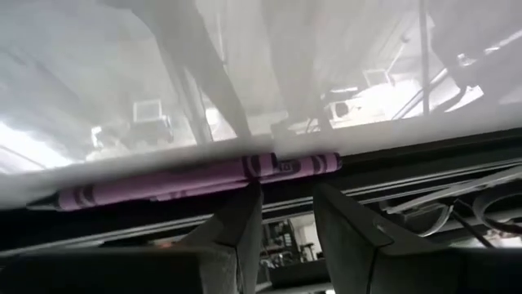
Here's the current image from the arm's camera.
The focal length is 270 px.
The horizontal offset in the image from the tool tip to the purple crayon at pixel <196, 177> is 1.4 inches to the left.
